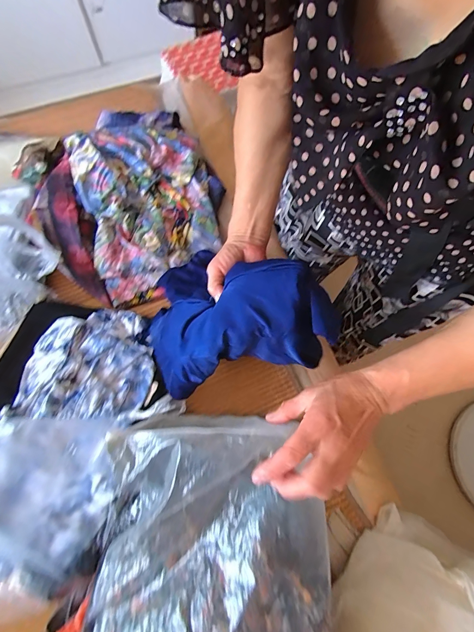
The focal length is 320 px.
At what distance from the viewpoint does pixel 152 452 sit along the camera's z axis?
0.343 m

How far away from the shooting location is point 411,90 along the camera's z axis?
0.536 feet

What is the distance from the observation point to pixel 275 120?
0.360 meters

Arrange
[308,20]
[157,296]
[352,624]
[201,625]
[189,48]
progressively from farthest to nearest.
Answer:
[189,48] > [157,296] > [352,624] > [201,625] > [308,20]

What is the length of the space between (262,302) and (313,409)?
125mm

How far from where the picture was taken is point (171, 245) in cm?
57.7

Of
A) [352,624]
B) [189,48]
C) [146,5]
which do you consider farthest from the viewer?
[146,5]

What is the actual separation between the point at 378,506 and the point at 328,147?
1.741ft

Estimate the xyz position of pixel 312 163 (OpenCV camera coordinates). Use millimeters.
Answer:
(61, -124, 259)

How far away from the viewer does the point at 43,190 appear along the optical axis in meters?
0.559

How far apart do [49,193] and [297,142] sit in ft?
1.589

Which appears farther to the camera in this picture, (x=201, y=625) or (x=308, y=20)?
(x=201, y=625)

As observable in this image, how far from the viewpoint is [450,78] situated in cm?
16.4

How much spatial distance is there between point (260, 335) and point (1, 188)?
1.912 feet

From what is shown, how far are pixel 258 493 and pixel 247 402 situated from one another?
0.199m

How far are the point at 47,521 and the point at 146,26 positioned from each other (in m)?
1.708

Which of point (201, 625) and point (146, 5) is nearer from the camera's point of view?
point (201, 625)

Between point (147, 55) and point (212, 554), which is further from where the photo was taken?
point (147, 55)

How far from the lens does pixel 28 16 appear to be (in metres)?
1.074

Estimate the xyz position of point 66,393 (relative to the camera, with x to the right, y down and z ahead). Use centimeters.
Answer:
(-25.7, 11.7, 48.0)

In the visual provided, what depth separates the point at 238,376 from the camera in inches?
21.06

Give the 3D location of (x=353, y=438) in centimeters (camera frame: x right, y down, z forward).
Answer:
(10.4, 11.0, 28.5)

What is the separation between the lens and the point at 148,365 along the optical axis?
1.719ft
